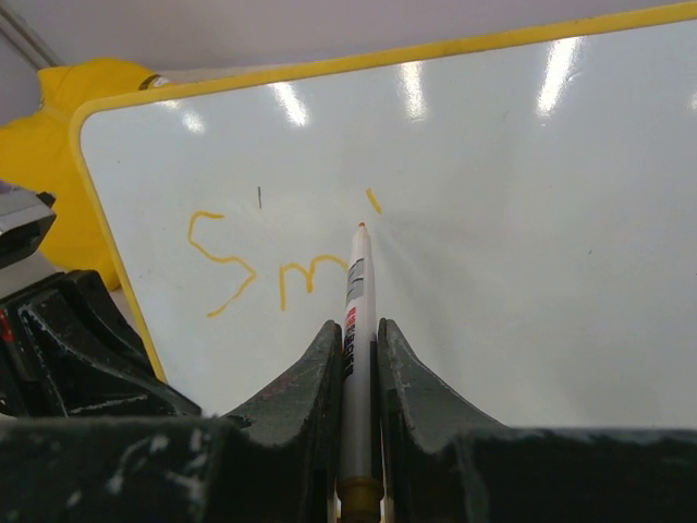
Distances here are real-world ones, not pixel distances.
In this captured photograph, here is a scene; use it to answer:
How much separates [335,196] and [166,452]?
19.8cm

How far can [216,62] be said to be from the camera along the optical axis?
0.682 meters

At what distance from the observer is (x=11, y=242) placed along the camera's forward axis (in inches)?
10.89

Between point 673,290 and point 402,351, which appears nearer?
point 402,351

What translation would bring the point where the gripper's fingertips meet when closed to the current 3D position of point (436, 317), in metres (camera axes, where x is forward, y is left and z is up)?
(0.087, -0.040, -0.007)

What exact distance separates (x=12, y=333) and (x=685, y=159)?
1.158 feet

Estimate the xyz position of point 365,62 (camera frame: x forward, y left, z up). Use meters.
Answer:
(0.198, -0.007, 0.084)

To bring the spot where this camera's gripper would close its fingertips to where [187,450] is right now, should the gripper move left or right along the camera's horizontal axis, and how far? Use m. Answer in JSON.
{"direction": "left", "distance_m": 0.016}

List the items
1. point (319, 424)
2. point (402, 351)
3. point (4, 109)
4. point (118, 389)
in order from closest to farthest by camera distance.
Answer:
point (319, 424) → point (402, 351) → point (118, 389) → point (4, 109)

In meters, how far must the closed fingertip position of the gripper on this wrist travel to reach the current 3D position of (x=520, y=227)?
0.098

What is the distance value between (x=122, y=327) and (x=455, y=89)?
0.869 feet

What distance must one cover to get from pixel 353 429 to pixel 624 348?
0.170m

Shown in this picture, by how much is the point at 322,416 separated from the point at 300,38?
0.610m

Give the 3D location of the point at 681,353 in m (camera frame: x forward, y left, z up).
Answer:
(0.205, -0.153, -0.042)

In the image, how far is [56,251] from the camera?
0.533 m

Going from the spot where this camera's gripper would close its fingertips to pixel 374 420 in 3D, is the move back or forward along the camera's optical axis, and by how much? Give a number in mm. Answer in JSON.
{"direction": "back", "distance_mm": 45}

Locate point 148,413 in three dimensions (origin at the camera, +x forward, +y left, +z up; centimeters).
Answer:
(31.1, 12.9, -9.9)

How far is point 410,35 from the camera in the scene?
0.552 meters

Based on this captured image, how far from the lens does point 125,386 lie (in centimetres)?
30.4

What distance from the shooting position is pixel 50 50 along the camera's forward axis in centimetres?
75.5

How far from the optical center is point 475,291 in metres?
0.223

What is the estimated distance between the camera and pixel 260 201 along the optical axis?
238 mm

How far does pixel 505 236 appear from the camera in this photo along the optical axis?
0.686ft

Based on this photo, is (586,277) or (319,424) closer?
(319,424)

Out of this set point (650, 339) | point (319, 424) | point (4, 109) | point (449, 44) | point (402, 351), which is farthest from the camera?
point (4, 109)

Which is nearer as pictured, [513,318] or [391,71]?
[391,71]
